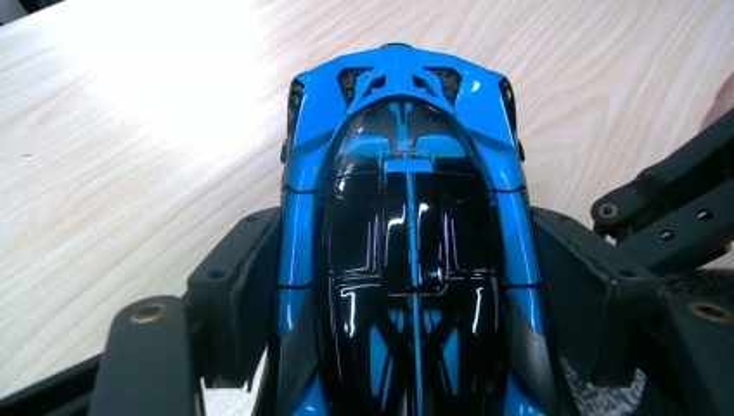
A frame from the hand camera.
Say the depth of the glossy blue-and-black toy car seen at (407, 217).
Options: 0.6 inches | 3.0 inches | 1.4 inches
3.0 inches
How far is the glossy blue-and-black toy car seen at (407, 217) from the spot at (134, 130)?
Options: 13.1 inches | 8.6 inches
8.6 inches
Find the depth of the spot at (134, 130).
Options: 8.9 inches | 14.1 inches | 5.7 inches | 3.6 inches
8.9 inches
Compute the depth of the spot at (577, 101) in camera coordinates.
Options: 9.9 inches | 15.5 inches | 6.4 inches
9.9 inches
